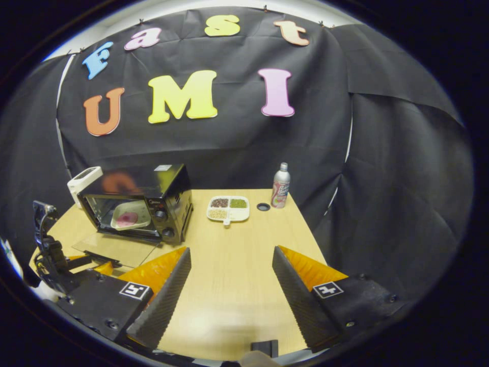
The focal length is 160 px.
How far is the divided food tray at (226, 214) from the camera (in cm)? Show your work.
Actual span ≈ 16.0 cm
Edge pixels: (207, 210), (249, 210)
Apparent span = 249 − 207 = 42 px
Depth = focal length × actual span / apparent span = 160 × 16.0 / 42 = 61.0 cm
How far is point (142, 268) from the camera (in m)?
0.096
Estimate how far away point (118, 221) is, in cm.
45.1
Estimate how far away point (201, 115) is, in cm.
70.7
